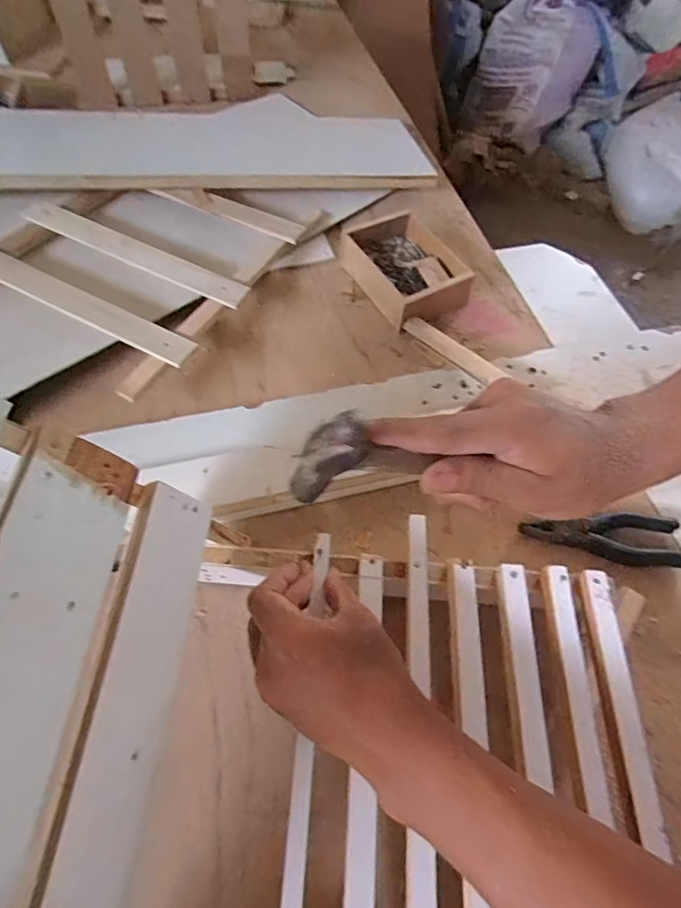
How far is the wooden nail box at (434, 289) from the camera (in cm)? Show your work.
Edges: (365, 222), (446, 315)
Real size ~ 15.5 cm
Apparent size = sqrt((446 - 365)**2 + (315 - 222)**2) = 123 px
Focal length ~ 490 px
Distance = focal length * real size / apparent size = 490 * 15.5 / 123 = 61.7 cm
